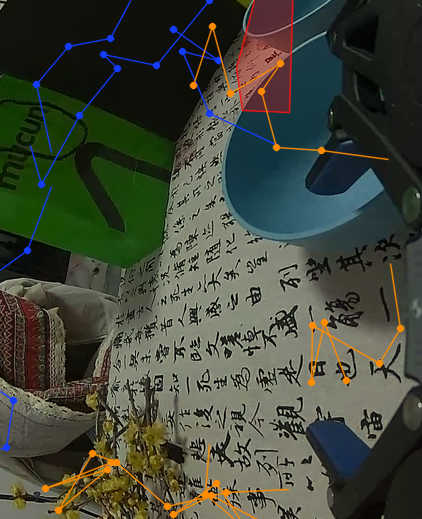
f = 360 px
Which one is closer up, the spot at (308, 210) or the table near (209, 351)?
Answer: Should be the spot at (308, 210).
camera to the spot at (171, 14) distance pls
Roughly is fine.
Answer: Looks like 43 cm.
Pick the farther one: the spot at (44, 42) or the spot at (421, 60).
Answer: The spot at (44, 42), I'd say.
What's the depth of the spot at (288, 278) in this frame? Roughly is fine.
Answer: About 26 cm from the camera.
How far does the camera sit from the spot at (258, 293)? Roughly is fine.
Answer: I'd estimate 28 cm.
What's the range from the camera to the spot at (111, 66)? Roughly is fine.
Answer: I'd say 43 cm.
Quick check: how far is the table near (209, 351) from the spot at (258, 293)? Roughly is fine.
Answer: 7 cm
